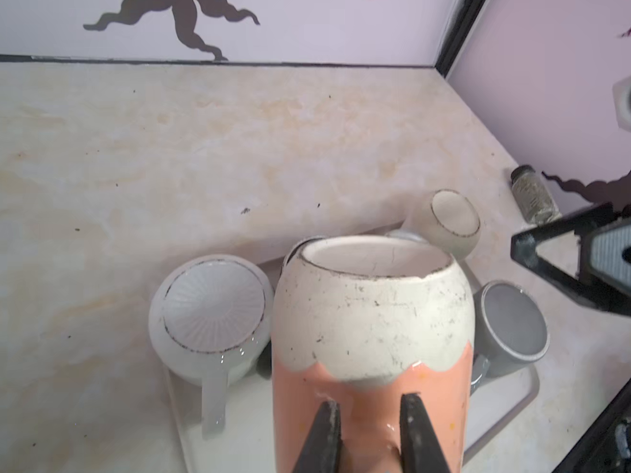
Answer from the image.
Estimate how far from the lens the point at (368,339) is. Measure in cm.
10.9

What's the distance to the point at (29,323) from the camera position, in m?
0.325

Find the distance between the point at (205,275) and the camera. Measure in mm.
278

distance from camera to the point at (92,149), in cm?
43.9

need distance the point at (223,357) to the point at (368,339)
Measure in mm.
170

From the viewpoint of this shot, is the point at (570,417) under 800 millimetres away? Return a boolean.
True

